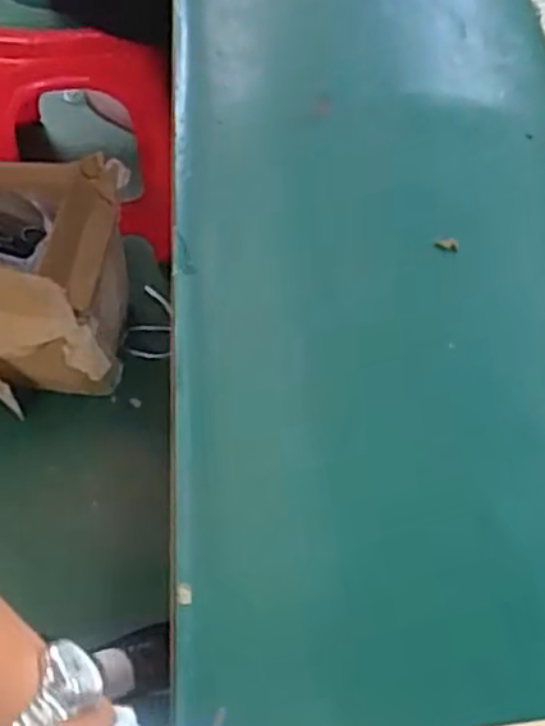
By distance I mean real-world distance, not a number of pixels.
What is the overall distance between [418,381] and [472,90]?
331 millimetres

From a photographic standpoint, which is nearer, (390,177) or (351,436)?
(351,436)

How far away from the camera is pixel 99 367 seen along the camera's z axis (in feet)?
4.141

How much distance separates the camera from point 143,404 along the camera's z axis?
141.8 cm

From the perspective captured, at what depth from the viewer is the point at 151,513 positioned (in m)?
1.289

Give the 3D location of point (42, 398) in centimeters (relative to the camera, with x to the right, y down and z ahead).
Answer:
(-39.7, 6.1, 144.2)

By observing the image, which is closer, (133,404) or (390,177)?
(390,177)

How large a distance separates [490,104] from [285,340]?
0.331 metres

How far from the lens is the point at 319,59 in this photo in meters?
0.755

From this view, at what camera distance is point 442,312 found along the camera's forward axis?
608 mm

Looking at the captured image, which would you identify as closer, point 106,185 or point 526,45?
point 526,45

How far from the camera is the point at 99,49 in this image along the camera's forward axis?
46.97 inches

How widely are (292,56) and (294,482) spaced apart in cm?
40.7

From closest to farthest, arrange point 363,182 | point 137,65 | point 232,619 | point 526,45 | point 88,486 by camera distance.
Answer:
point 232,619, point 363,182, point 526,45, point 137,65, point 88,486

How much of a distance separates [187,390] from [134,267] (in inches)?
37.49

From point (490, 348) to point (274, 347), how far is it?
0.153 meters

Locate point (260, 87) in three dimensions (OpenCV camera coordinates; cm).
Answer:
(-1.1, -24.2, 72.9)

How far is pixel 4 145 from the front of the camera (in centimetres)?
143.3

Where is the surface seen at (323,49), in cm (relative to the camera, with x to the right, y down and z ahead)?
(4.6, -28.9, 76.2)

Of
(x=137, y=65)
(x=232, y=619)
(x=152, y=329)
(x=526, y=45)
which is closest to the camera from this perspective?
(x=232, y=619)

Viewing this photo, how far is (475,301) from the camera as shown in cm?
61.8

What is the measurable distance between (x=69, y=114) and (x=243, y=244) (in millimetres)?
1292

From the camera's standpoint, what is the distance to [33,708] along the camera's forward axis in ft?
1.074
